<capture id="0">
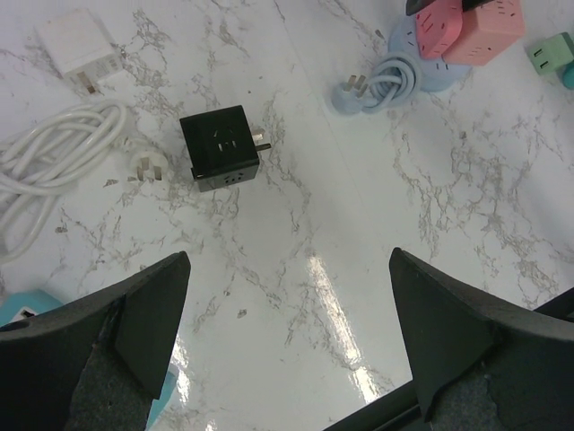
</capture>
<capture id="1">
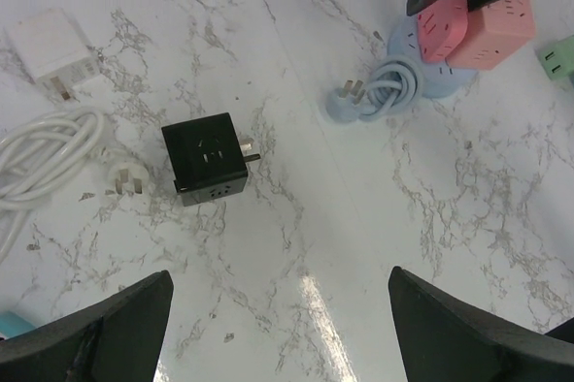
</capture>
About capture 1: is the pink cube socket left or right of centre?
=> right
